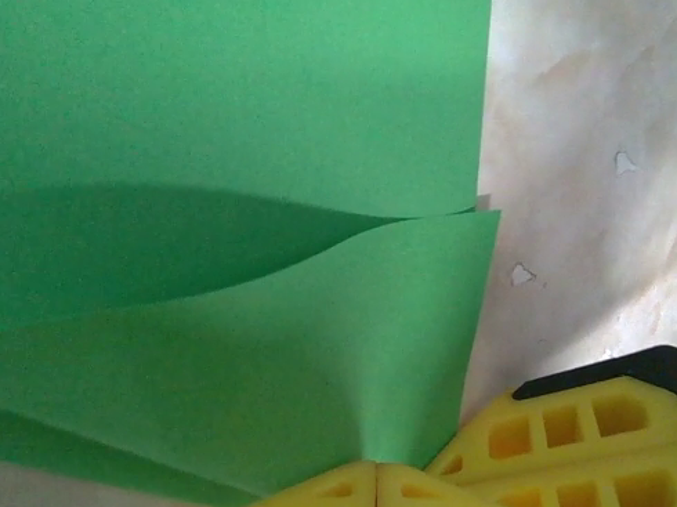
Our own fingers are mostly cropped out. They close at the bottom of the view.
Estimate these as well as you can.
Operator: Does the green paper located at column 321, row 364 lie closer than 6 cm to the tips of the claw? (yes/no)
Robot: yes
